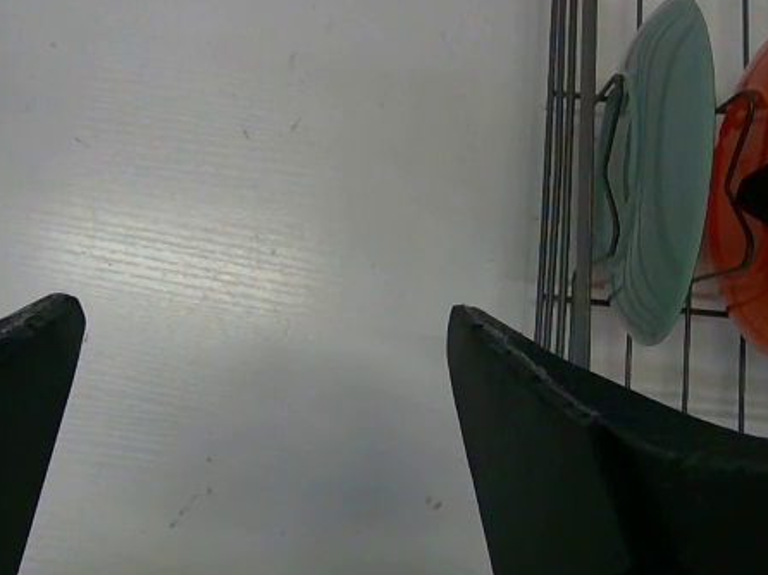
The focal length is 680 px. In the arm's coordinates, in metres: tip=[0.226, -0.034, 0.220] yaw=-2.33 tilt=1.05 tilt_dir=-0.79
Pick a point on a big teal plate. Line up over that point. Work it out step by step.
Big teal plate: pixel (656, 155)
Going straight down, the gripper lands at: (254, 337)
Offset right in the picture ≈ 0.145 m
Offset up in the picture ≈ 0.064 m
Picture right, in the arm's axes = (cos(yaw), sin(yaw)) = (cos(-2.33), sin(-2.33)) = (-0.688, -0.725)
Picture up, in the arm's axes = (-sin(yaw), cos(yaw)) = (0.725, -0.688)
Move = offset right × picture right + offset up × picture up = 0.145 × (-0.688, -0.725) + 0.064 × (0.725, -0.688) = (-0.053, -0.149) m
New position = tip + move = (0.226, -0.034) + (-0.053, -0.149) = (0.173, -0.183) m
Distance to move = √((-0.053)² + (-0.149)²) = 0.158 m
Lined up before moving (within 0.02 m)? 0.158 ≥ 0.02, so no
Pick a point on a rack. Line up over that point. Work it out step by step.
Rack: pixel (576, 327)
Going straight down, the gripper lands at: (254, 337)
Offset right in the picture ≈ 0.168 m
Offset up in the picture ≈ 0.006 m
Picture right, in the arm's axes = (cos(yaw), sin(yaw)) = (cos(-2.33), sin(-2.33)) = (-0.688, -0.725)
Picture up, in the arm's axes = (-sin(yaw), cos(yaw)) = (0.725, -0.688)
Move = offset right × picture right + offset up × picture up = 0.168 × (-0.688, -0.725) + 0.006 × (0.725, -0.688) = (-0.111, -0.126) m
New position = tip + move = (0.226, -0.034) + (-0.111, -0.126) = (0.115, -0.160) m
Distance to move = √((-0.111)² + (-0.126)²) = 0.168 m
Lined up before moving (within 0.02 m)? 0.168 ≥ 0.02, so no
